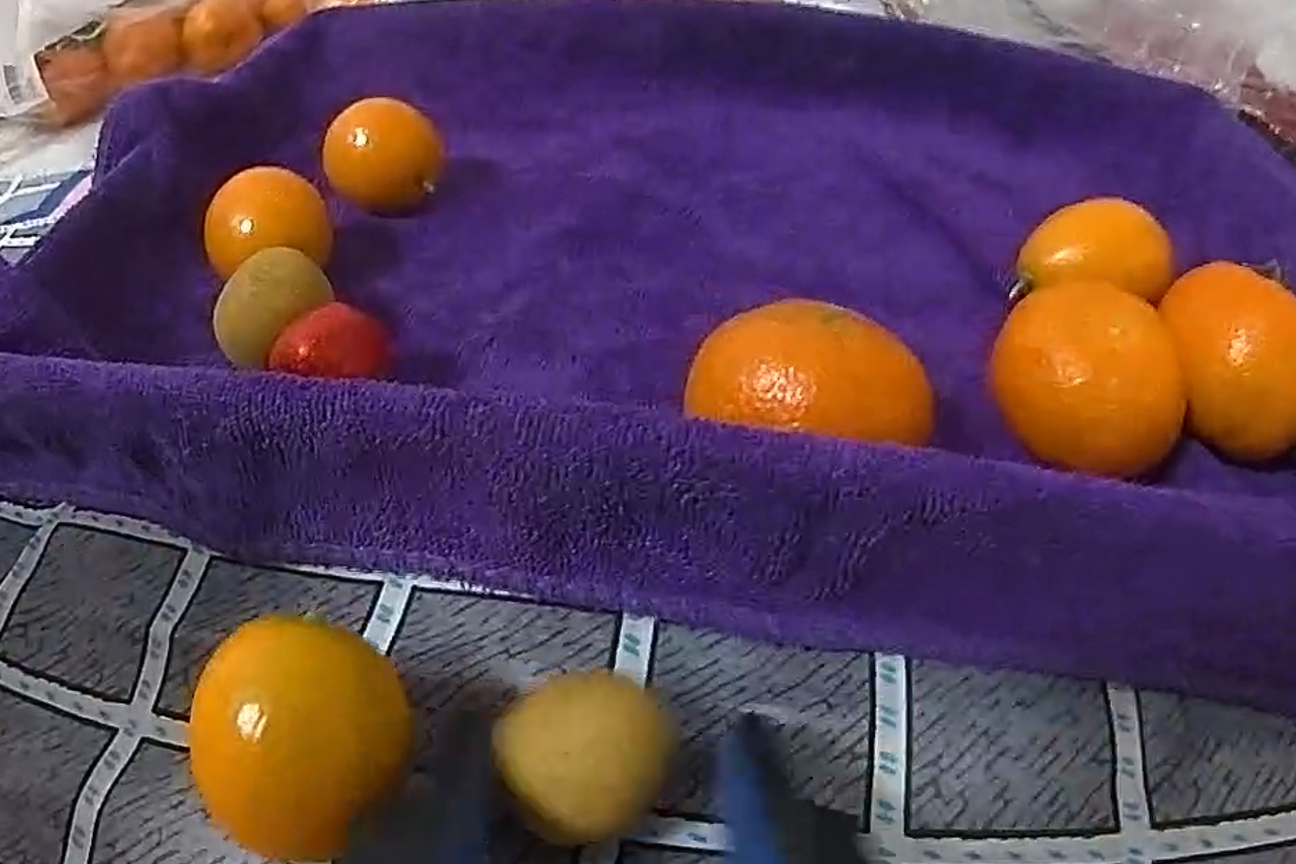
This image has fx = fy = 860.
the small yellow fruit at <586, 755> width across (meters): 0.024
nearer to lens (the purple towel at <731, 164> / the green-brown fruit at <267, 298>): green-brown fruit
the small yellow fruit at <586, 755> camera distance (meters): 0.108
